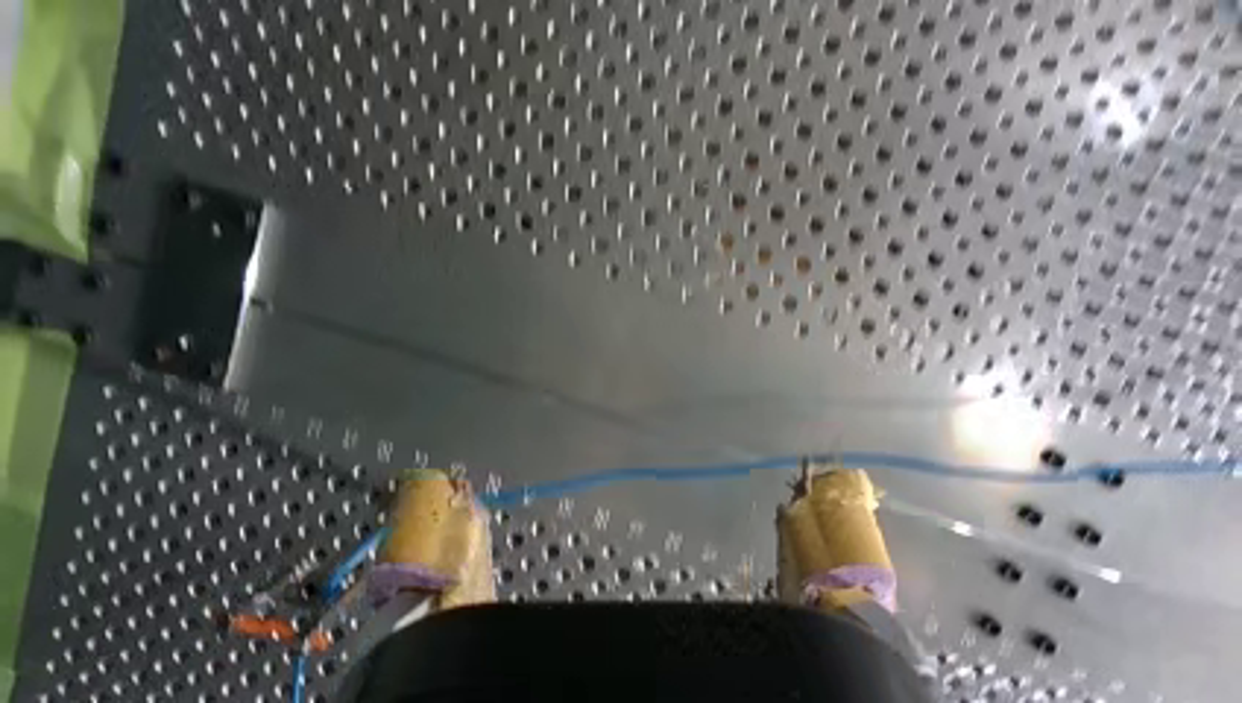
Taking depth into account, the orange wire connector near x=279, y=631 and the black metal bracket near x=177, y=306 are 8.8 inches apart.
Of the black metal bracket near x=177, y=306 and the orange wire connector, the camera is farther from the black metal bracket.
